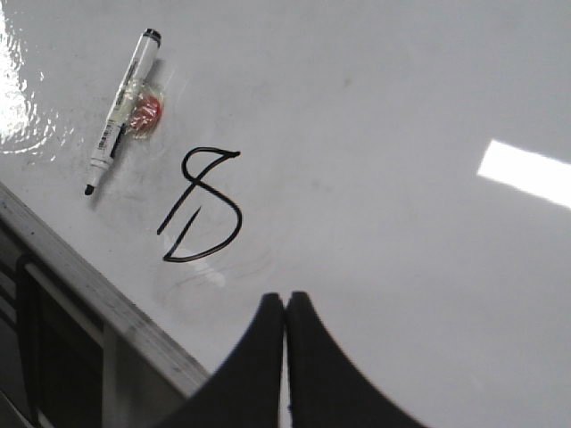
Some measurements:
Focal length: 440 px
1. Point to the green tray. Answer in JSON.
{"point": null}
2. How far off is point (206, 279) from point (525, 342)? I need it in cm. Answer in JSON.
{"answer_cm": 17.8}
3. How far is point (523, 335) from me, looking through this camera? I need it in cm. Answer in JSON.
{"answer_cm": 21.0}
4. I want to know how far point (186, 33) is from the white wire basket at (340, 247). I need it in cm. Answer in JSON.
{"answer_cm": null}
